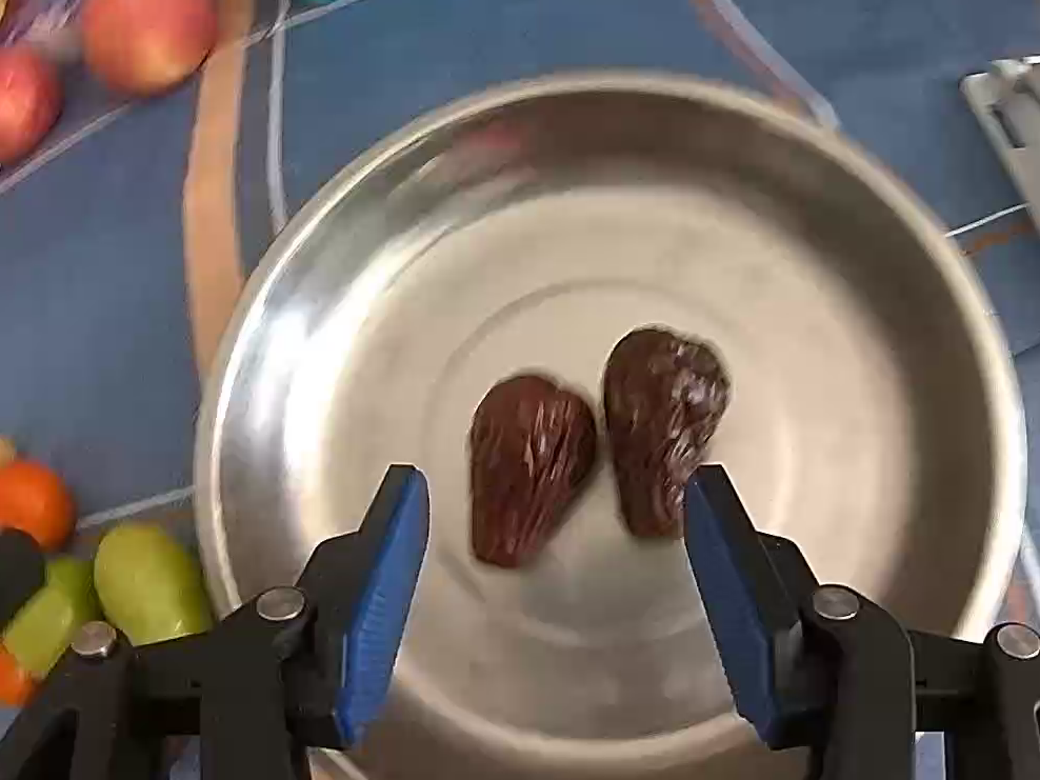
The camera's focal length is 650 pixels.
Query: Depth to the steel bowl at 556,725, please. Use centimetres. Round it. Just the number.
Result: 15
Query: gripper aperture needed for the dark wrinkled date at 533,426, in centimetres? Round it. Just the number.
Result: 3
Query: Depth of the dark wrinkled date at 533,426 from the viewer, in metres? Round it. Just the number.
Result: 0.16
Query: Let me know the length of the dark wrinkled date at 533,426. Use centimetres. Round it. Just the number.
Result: 5
